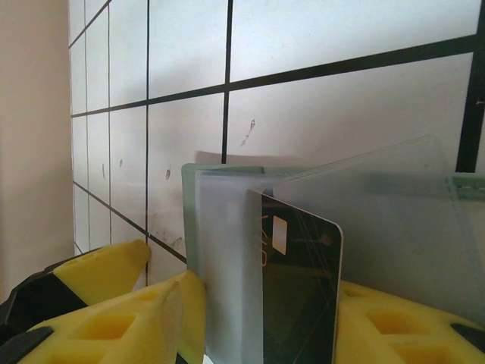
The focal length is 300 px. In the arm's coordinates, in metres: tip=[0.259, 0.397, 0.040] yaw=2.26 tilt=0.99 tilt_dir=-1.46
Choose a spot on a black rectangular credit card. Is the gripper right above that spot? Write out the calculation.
Black rectangular credit card: pixel (297, 291)
Where the gripper would land: (272, 288)
Offset right in the picture ≈ 0.012 m
Offset up in the picture ≈ 0.002 m
Picture right, in the arm's axes = (cos(yaw), sin(yaw)) = (cos(2.26), sin(2.26)) = (-0.636, 0.772)
Picture up, in the arm's axes = (-sin(yaw), cos(yaw)) = (-0.772, -0.636)
Move = offset right × picture right + offset up × picture up = 0.012 × (-0.636, 0.772) + 0.002 × (-0.772, -0.636) = (-0.009, 0.008) m
Goal = tip + move = (0.259, 0.397) + (-0.009, 0.008) = (0.250, 0.405) m
Distance to move = √((-0.009)² + 0.008²) = 0.012 m
Lined up (within 0.02 m)? 0.012 < 0.02, so yes
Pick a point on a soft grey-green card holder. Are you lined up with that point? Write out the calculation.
Soft grey-green card holder: pixel (190, 220)
Where the gripper would land: (272, 288)
Offset right in the picture ≈ -0.068 m
Offset up in the picture ≈ 0.017 m
Picture right, in the arm's axes = (cos(yaw), sin(yaw)) = (cos(2.26), sin(2.26)) = (-0.636, 0.772)
Picture up, in the arm's axes = (-sin(yaw), cos(yaw)) = (-0.772, -0.636)
Move = offset right × picture right + offset up × picture up = -0.068 × (-0.636, 0.772) + 0.017 × (-0.772, -0.636) = (0.030, -0.063) m
Goal = tip + move = (0.259, 0.397) + (0.030, -0.063) = (0.289, 0.334) m
Distance to move = √(0.030² + (-0.063)²) = 0.070 m
Lined up (within 0.02 m)? 0.070 ≥ 0.02, so no
